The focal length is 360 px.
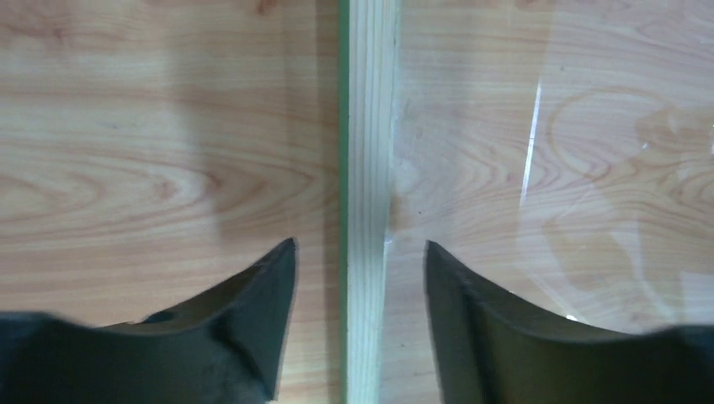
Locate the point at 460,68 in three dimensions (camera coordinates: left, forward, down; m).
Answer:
(-0.039, 0.144, -0.055)

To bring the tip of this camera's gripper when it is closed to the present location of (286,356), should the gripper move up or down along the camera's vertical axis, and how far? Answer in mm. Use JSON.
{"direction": "down", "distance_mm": 61}

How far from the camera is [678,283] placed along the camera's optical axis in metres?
0.234

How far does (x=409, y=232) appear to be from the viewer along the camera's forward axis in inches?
6.79

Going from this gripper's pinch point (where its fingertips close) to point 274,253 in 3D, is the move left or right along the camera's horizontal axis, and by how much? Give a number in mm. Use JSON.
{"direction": "left", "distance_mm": 29}

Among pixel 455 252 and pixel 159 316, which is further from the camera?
pixel 455 252

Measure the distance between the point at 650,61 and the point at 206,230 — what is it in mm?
207

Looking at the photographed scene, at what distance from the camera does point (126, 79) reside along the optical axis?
0.122m

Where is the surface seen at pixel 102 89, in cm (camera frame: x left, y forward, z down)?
(8.8, 12.1, -3.9)

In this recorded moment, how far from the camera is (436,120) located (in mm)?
151

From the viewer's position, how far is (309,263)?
0.168 m

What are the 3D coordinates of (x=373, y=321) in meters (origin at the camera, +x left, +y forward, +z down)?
(-0.005, 0.165, 0.052)

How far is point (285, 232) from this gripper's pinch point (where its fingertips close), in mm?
34

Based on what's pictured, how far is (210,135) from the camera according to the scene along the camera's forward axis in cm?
13.5

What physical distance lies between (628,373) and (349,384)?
0.159m

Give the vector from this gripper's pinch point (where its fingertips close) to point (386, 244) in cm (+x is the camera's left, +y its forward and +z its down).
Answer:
(-1.2, 2.3, 0.1)

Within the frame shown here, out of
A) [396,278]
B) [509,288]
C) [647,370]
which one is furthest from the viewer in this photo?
[509,288]

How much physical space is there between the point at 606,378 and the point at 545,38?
142mm

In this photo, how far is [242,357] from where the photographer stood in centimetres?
7.9

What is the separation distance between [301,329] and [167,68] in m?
0.130

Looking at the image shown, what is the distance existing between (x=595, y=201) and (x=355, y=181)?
5.34 inches

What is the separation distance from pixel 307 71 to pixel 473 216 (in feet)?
0.333

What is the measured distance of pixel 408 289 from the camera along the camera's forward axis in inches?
7.36

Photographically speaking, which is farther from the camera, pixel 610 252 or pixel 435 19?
pixel 610 252

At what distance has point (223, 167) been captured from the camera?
0.141m

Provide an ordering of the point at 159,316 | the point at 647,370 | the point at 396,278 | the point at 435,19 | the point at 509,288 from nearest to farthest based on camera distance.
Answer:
the point at 647,370 < the point at 159,316 < the point at 435,19 < the point at 396,278 < the point at 509,288

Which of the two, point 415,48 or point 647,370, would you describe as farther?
point 415,48
